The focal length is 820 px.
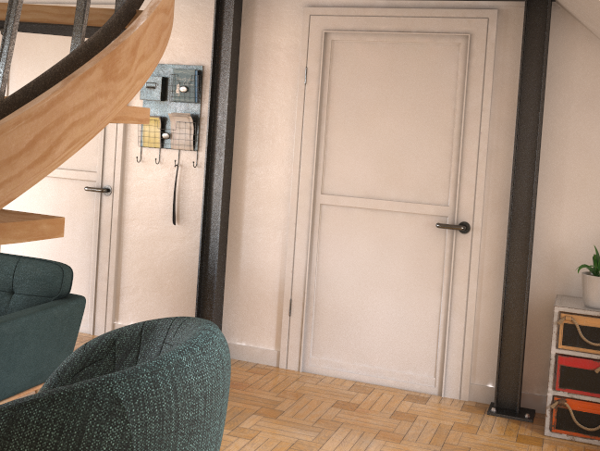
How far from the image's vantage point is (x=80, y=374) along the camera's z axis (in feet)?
8.96

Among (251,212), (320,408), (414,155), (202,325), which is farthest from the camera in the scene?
(251,212)

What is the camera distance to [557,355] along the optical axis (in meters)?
4.73

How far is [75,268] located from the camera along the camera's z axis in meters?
5.83

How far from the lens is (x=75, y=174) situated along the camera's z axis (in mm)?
5752

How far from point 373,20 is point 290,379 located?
2.25 meters

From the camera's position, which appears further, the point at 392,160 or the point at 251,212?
the point at 251,212

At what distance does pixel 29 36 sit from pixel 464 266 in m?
3.46

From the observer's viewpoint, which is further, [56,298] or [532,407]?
[532,407]

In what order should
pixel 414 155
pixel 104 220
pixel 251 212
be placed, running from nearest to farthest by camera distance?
1. pixel 414 155
2. pixel 251 212
3. pixel 104 220

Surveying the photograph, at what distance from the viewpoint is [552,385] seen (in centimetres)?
443

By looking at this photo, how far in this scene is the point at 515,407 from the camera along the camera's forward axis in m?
4.80

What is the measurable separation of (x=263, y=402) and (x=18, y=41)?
3180mm

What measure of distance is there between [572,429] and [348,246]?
5.33ft

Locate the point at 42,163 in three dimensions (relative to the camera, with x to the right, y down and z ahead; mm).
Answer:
(-476, -114, 1500)

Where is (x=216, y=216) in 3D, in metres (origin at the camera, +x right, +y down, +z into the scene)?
(-0.54, -0.06, 5.34)

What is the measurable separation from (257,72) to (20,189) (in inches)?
153

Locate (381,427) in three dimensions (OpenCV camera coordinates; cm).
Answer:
(43, 105, 442)

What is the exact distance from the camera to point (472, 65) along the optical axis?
15.6 ft

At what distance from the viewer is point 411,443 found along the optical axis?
423 cm

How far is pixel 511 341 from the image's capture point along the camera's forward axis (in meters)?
4.77

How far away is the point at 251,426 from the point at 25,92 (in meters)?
3.07

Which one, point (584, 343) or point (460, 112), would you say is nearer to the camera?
point (584, 343)
